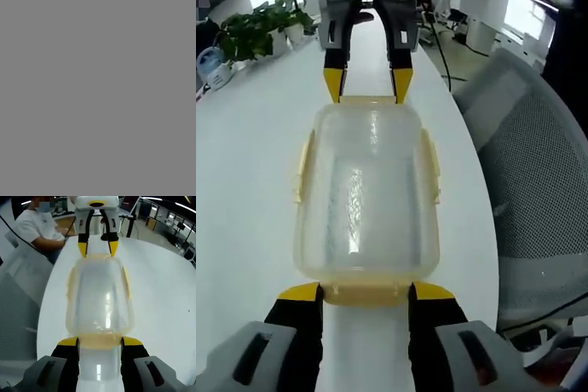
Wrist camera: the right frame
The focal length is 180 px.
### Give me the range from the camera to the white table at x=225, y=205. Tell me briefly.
It's about 21.2 cm away.

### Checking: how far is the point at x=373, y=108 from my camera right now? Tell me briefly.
19.0 cm, roughly.

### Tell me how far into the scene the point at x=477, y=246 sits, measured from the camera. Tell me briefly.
Close to 21.7 cm.

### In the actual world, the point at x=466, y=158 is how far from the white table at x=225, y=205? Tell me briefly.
About 41.8 cm apart.

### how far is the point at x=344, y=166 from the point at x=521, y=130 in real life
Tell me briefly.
~28.2 cm

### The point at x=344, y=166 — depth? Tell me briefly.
That's 19.5 cm.

